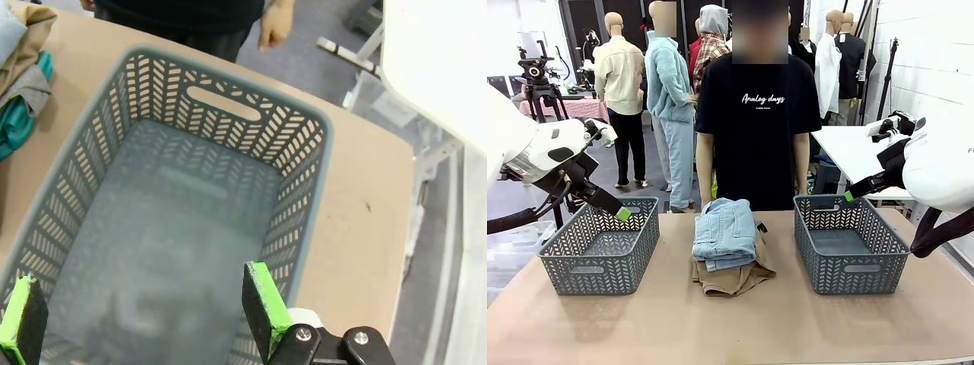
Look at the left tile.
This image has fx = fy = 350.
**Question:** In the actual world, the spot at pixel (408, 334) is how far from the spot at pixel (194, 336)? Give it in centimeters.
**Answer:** About 133.2 cm.

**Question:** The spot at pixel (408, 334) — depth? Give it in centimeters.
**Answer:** Somewhere near 132.6 cm.

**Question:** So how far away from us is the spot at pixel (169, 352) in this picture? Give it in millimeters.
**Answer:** The depth is 336 mm.

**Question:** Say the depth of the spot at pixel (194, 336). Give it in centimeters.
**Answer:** Approximately 34.8 cm.

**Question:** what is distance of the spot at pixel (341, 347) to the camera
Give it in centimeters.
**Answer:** The depth is 9.2 cm.

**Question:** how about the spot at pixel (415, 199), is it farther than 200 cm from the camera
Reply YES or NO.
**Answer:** NO

